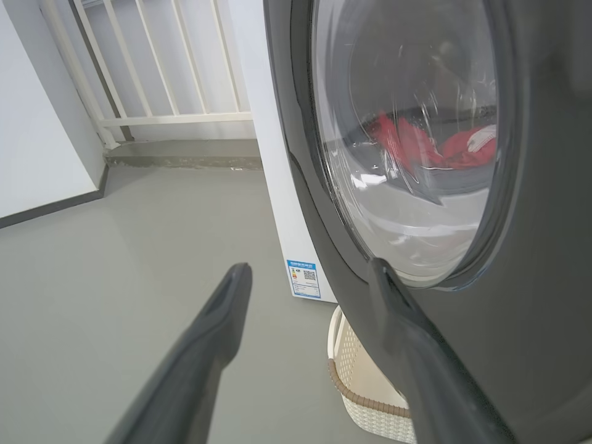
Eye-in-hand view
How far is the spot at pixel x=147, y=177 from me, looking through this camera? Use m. 1.488 m
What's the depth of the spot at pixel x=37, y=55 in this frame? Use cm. 114.5 cm
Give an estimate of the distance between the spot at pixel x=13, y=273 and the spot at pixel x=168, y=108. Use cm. 82.8 cm
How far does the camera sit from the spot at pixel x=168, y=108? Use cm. 135.6 cm
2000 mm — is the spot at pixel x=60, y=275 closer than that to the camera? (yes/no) Yes
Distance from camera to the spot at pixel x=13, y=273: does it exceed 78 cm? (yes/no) Yes
